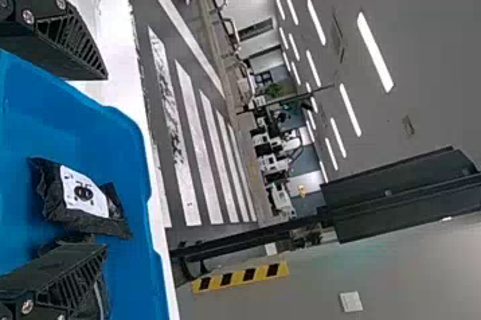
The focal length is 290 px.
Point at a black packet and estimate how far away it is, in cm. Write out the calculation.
Position in the image: (83, 205)
Opposite edges: (68, 229), (88, 177)
Size in the image = sqrt((88 - 68)^2 + (229 - 177)^2) = 56 px
Actual size: about 6.7 cm
Depth = focal length * actual size / size in the image = 290 * 6.7 / 56 = 34.7 cm
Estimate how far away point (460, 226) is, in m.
2.01
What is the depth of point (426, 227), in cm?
215.9
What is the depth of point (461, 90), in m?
2.71
